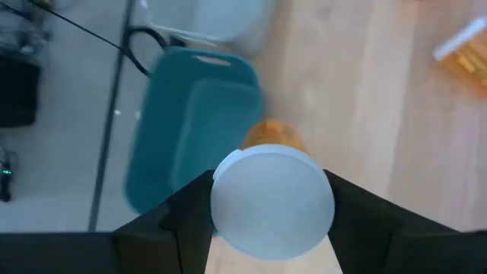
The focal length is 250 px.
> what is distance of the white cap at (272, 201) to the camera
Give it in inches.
approx. 3.4 in
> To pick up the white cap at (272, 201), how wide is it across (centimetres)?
approx. 4.3 cm
